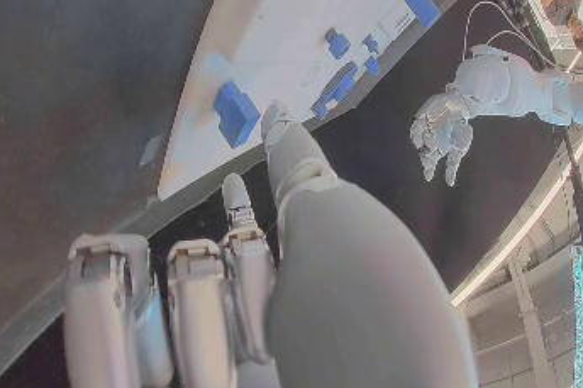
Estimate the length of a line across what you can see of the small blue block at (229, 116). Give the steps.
True size ≈ 2.1 cm
Edge pixels: (219, 127), (248, 98)
Size in pixels = √((248 - 219)² + (127 - 98)²) = 41 px
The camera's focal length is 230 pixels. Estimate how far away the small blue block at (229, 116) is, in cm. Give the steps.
Distance from the camera = focal length · true size / size in pixels = 230 · 2.1 / 41 = 11.8 cm
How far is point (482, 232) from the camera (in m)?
1.077
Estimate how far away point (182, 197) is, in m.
0.206
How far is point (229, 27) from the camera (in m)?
0.078
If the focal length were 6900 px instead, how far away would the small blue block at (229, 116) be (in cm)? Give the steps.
Distance from the camera = focal length · true size / size in pixels = 6900 · 2.1 / 41 = 353.4 cm
